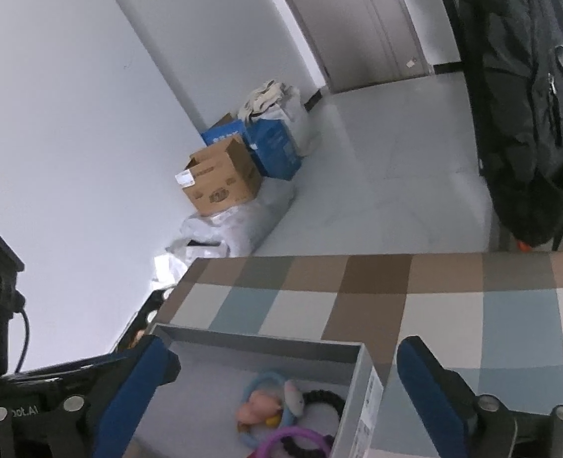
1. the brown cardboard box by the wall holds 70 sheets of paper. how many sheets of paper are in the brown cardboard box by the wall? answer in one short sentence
it holds 70 sheets of paper.
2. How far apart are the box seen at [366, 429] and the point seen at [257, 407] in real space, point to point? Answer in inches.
roughly 3.1 inches
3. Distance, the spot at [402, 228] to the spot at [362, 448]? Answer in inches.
It's about 32.7 inches.
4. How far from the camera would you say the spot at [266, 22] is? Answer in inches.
It's about 71.3 inches away.
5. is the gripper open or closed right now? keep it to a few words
it's open
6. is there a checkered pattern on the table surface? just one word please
yes
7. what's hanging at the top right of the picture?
it's something made of black fabric with a zipper, like a bag or jacket.
